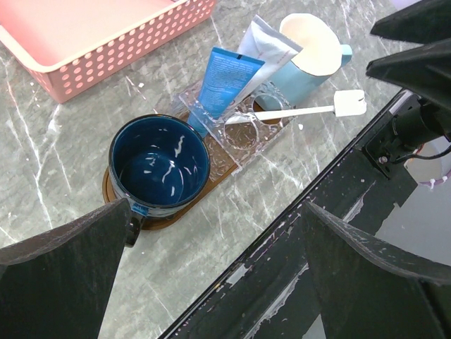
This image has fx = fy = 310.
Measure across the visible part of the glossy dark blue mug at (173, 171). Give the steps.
Actual size ~ 8.8 cm
Edges: (113, 187), (209, 163)
Apparent size = sqrt((209 - 113)**2 + (187 - 163)**2) = 99 px
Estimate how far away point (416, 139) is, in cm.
49.6
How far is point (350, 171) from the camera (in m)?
0.481
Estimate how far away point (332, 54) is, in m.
0.347
